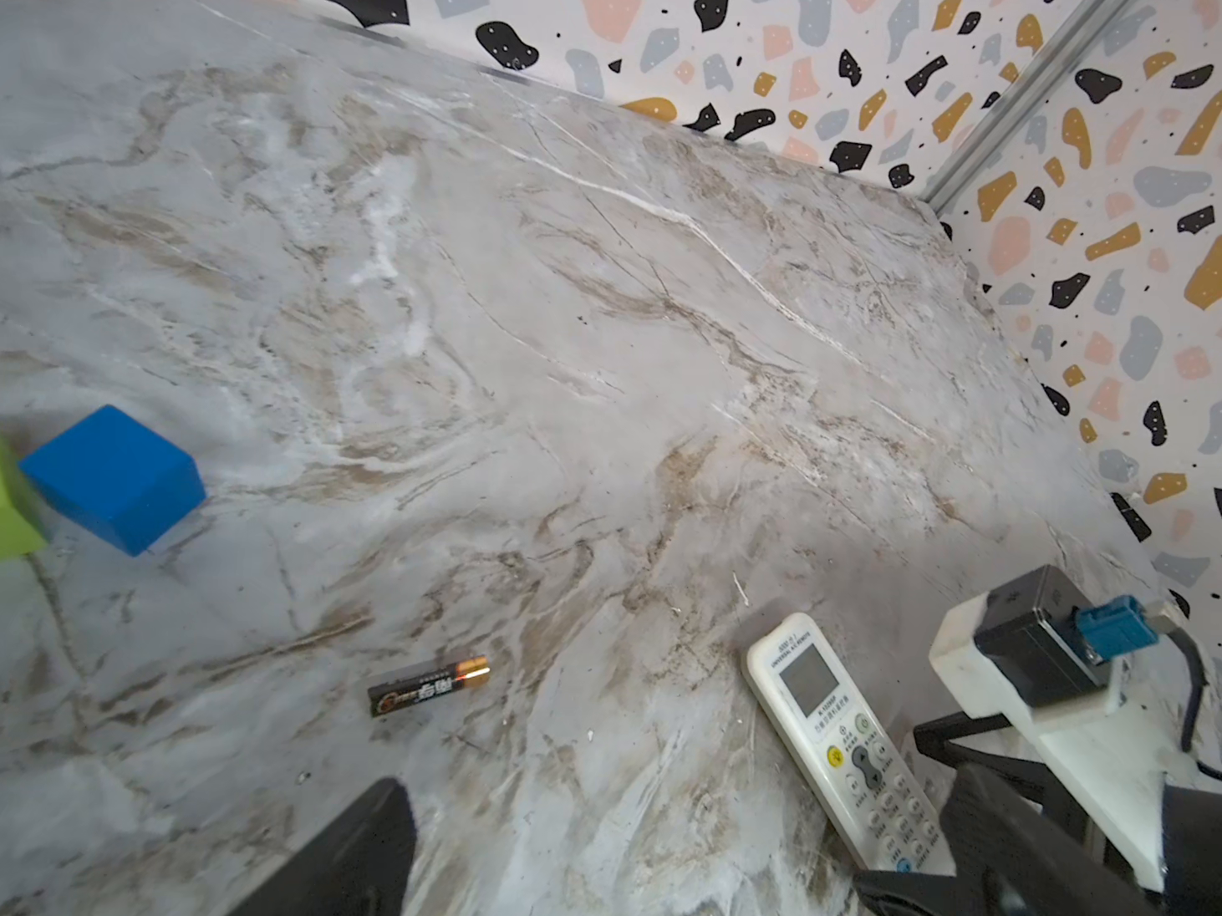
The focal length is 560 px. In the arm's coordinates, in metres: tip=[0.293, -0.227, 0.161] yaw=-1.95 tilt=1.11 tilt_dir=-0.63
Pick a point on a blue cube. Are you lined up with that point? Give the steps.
Blue cube: at (113, 478)
Spot straight below the gripper: (488, 858)
Error right in the image ≈ -0.143 m
Error up in the image ≈ 0.096 m
Image right, in the arm's axes = (cos(yaw), sin(yaw)) = (cos(-1.95), sin(-1.95)) = (-0.370, -0.929)
Image up, in the arm's axes = (-sin(yaw), cos(yaw)) = (0.929, -0.370)
Move = error right × image right + error up × image up = -0.143 × (-0.370, -0.929) + 0.096 × (0.929, -0.370) = (0.142, 0.097) m
Target = tip + move = (0.293, -0.227) + (0.142, 0.097) = (0.435, -0.130) m
Length of the move = √(0.142² + 0.097²) = 0.172 m
Lined up (within 0.02 m)? 0.172 ≥ 0.02, so no
